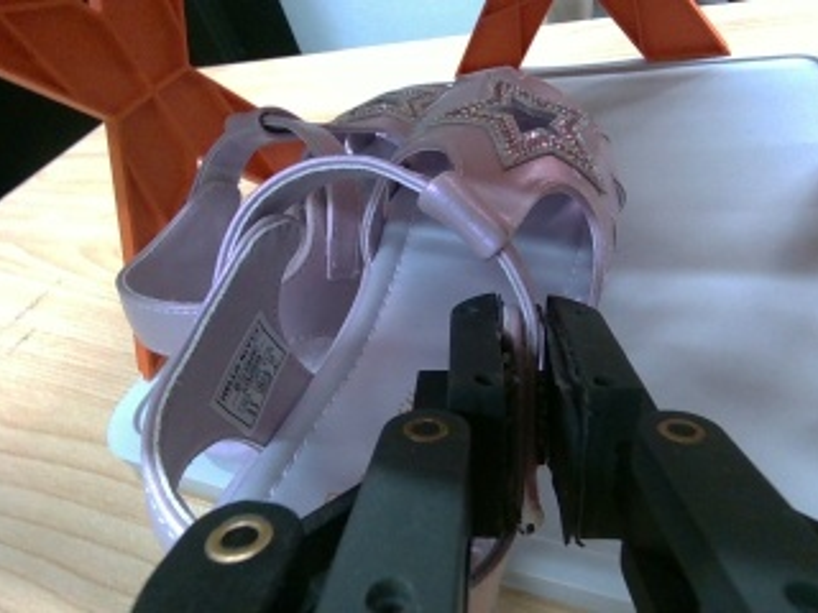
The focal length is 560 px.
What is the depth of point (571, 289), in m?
0.16
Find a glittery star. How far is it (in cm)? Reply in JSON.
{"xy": [532, 126], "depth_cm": 13.9}
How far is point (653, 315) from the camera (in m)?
0.17
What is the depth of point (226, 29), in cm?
125.9
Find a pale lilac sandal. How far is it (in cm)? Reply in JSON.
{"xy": [497, 197], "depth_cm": 11.6}
